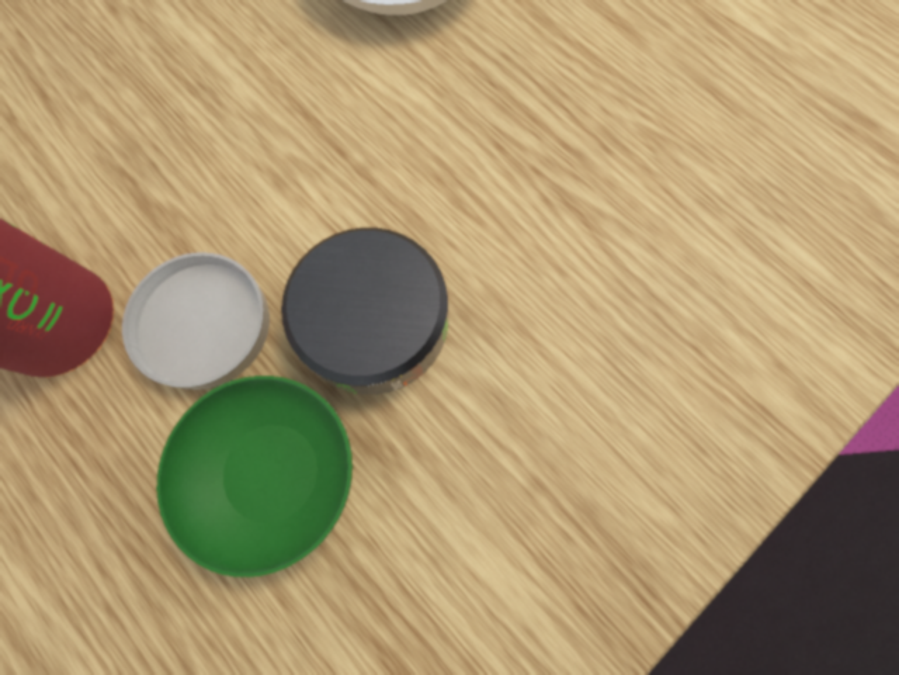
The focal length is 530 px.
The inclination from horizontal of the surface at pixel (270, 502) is 0 degrees.
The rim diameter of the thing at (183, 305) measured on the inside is 72 mm.
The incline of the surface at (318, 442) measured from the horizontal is 25 degrees.
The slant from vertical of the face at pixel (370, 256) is 90 degrees.
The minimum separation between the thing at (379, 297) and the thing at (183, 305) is 15 mm.
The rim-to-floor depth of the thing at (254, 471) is 22 mm.
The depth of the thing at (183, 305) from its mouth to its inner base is 11 mm.
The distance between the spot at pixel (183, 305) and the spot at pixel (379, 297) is 121 mm.
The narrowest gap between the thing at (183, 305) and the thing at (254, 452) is 10 mm.
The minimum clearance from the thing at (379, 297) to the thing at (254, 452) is 8 mm.
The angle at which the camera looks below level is 74 degrees.
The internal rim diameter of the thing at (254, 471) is 90 mm.
